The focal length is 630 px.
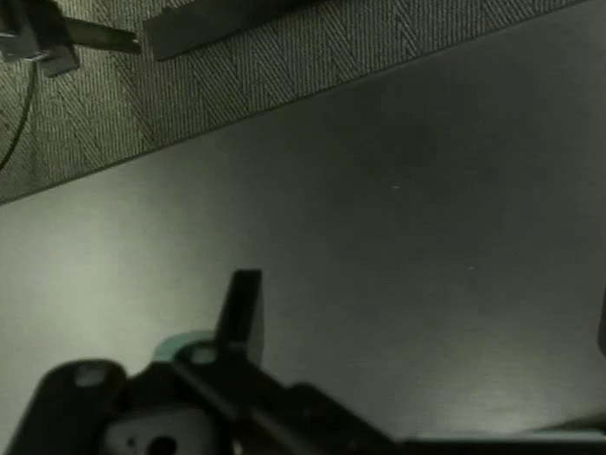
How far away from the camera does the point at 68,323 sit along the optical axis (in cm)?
44.8

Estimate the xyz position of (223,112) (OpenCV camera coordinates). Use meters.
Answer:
(-0.149, -0.217, 1.188)

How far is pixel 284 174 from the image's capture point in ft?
1.289

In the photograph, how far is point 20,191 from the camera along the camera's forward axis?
1313mm

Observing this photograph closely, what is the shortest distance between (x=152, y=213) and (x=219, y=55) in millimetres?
810

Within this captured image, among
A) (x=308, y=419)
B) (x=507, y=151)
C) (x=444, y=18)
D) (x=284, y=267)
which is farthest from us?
(x=444, y=18)

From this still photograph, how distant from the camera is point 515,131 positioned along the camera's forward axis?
36.1cm

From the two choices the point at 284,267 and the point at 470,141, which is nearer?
the point at 470,141

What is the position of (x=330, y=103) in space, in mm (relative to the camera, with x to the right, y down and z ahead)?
(17, -74, 376)

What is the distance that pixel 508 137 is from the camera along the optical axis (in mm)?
363

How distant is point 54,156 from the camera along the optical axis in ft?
4.193

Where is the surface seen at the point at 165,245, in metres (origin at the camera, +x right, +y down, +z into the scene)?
(-0.090, 0.012, 0.420)

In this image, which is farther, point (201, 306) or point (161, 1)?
point (161, 1)

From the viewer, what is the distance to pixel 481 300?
0.392 m

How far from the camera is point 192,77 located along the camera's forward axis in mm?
1183

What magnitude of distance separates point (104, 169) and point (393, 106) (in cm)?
19.2

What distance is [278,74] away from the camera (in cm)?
115.1

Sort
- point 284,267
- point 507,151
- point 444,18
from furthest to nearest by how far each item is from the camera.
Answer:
point 444,18 → point 284,267 → point 507,151

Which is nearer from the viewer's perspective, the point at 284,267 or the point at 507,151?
the point at 507,151

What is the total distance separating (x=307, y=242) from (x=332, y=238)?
1.6 centimetres

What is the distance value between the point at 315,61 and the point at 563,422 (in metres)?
0.855

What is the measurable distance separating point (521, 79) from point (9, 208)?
34.0 cm

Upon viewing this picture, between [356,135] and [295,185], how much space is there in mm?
49
